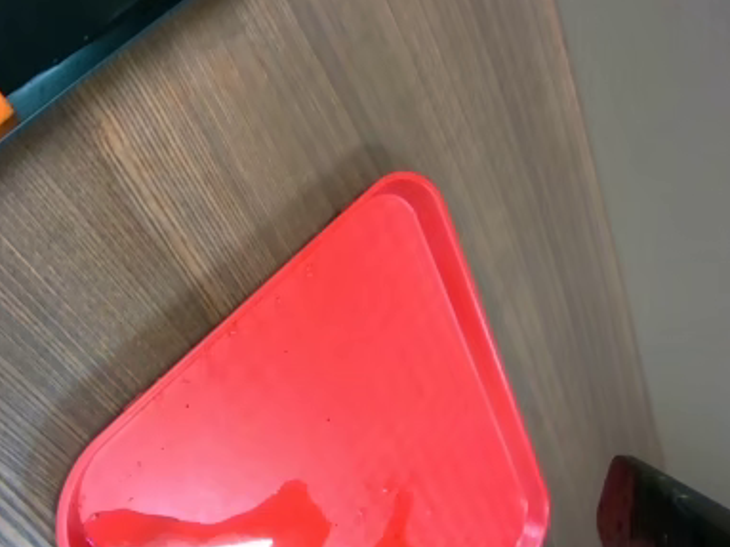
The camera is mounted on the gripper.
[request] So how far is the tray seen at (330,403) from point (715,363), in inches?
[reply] roughly 18.6 inches
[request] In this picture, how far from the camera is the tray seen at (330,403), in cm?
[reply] roughly 38.7 centimetres
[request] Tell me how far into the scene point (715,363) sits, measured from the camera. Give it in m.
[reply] roughly 0.671 metres
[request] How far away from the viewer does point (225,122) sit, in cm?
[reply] roughly 31.0 centimetres
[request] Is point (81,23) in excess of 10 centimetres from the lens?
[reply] yes
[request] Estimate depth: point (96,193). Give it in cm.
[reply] roughly 26.7 centimetres
